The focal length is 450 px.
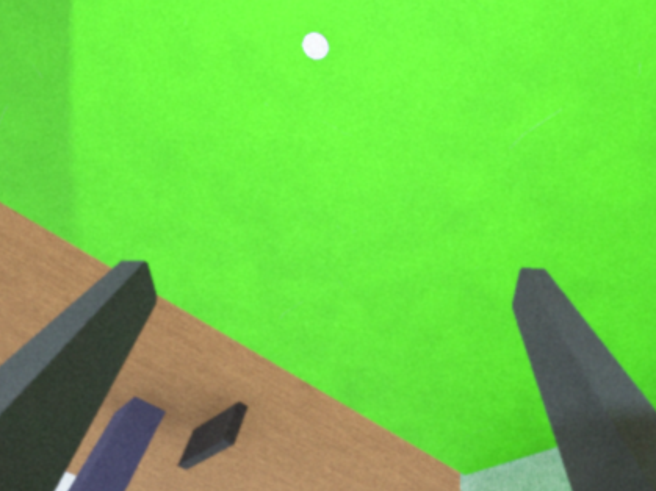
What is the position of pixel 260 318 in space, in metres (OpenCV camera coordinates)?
(-0.088, 0.098, 0.643)

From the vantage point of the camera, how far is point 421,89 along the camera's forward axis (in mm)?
378

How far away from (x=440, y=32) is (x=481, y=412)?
576 mm

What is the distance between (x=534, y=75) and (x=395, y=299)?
31.3 cm

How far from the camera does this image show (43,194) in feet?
1.851

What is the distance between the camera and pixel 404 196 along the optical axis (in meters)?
0.457

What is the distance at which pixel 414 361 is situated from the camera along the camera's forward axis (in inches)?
25.30

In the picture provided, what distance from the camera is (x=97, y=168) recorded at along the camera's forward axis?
518mm

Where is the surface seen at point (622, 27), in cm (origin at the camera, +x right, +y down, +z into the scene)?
(22.8, -16.8, 31.0)

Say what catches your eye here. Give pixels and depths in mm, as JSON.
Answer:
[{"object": "coin", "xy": [315, 46], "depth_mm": 372}]

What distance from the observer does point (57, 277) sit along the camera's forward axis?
2266 mm

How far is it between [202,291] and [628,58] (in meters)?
0.548

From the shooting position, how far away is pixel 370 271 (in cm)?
54.0

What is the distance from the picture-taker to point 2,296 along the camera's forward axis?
96.90 inches
